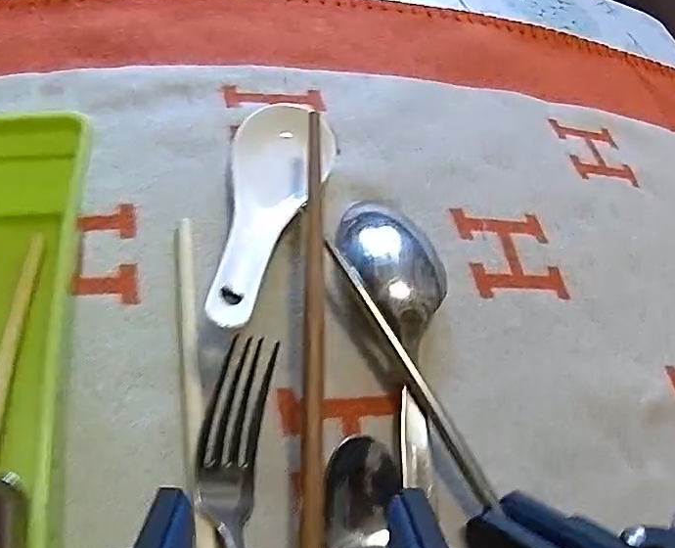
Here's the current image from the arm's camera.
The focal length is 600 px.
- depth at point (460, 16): 352 mm.
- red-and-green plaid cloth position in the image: Not in this picture.
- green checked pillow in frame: NO.
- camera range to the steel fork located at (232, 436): 176 mm.
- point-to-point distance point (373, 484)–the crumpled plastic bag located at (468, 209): Not in view.
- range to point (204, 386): 189 mm.
